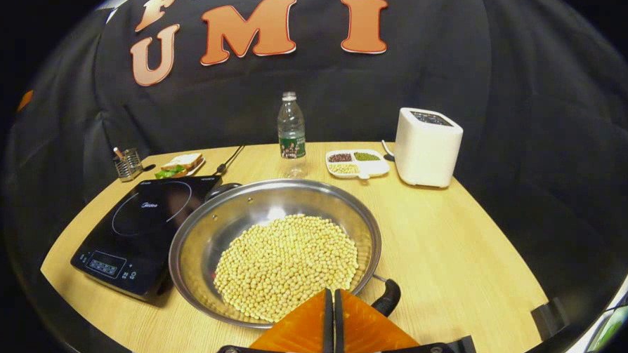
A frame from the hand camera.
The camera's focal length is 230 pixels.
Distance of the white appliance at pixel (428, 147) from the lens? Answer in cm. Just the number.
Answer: 42.0
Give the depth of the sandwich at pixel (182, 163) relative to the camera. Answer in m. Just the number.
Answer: 0.585
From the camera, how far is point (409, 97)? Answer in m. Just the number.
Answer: 0.749
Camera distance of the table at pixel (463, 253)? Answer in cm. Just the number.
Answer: 27.7
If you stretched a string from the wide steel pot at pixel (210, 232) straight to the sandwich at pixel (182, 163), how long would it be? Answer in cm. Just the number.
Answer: 39.4
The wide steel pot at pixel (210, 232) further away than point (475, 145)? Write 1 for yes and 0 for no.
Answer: 0
